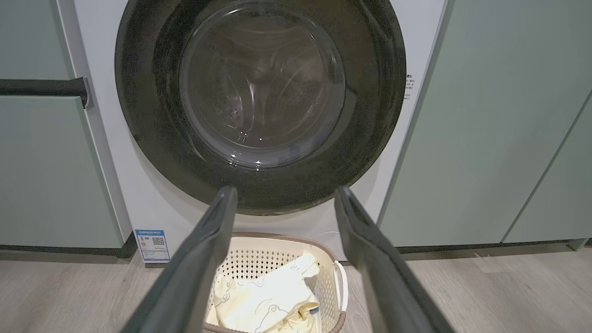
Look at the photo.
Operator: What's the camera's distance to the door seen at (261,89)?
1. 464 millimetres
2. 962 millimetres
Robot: 1
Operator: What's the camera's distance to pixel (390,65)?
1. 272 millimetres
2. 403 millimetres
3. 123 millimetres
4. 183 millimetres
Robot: 2
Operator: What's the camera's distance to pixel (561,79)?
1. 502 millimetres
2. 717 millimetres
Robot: 1
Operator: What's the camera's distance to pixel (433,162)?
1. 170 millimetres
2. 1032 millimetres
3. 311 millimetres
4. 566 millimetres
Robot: 4
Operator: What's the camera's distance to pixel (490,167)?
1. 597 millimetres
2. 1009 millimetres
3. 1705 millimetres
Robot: 1
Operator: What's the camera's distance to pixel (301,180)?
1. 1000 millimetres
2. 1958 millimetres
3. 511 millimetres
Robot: 3
